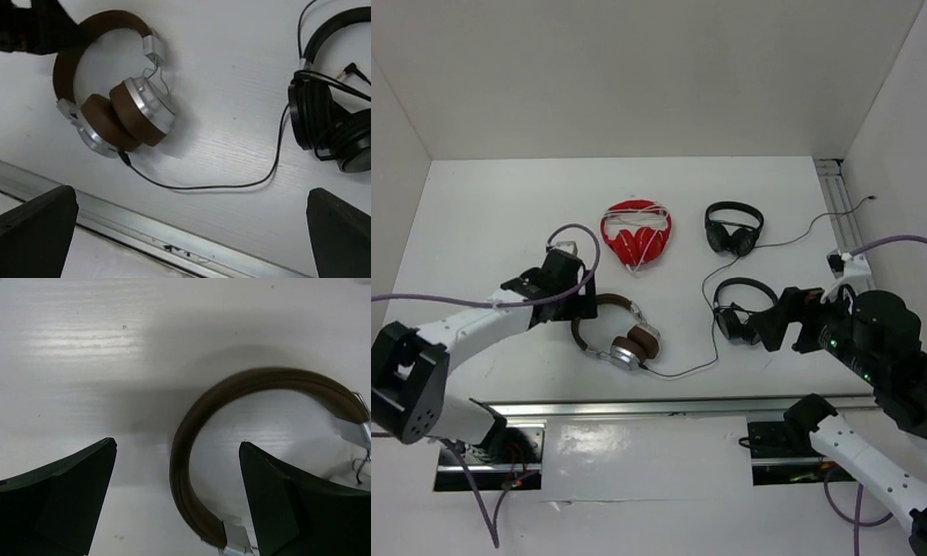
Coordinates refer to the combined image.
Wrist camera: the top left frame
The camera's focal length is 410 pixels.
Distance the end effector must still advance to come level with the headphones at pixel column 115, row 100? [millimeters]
about 235 millimeters
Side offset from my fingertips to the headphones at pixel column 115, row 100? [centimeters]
left: 9.3 centimeters
